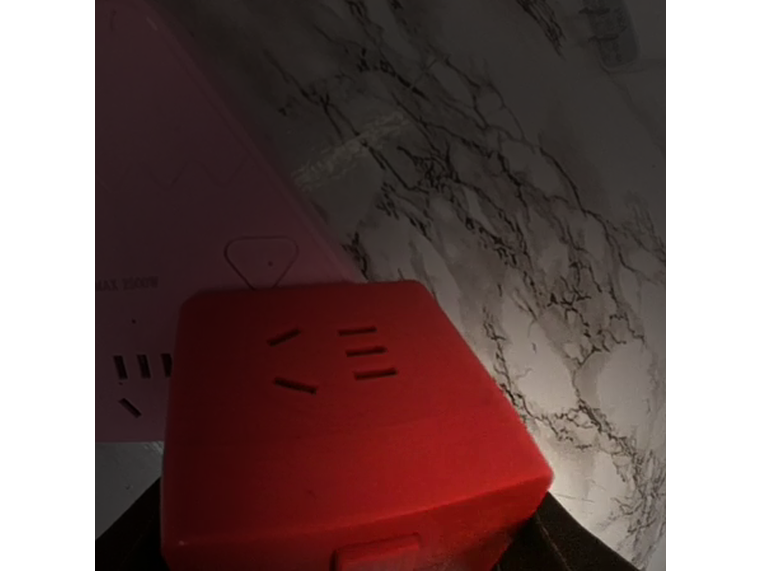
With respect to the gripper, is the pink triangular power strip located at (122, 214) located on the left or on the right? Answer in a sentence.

Compared with the jaws, the pink triangular power strip located at (122, 214) is off to the left.

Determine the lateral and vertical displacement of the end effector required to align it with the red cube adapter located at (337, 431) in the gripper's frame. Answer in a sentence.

To line the gripper up with the red cube adapter located at (337, 431), it should move 1 mm to the right and 35 mm up.

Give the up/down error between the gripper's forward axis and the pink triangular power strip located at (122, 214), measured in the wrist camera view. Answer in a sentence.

In the gripper's frame, the pink triangular power strip located at (122, 214) sits relative to its pointing line, up or down, at 58 mm up.

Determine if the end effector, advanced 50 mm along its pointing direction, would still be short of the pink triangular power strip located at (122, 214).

no

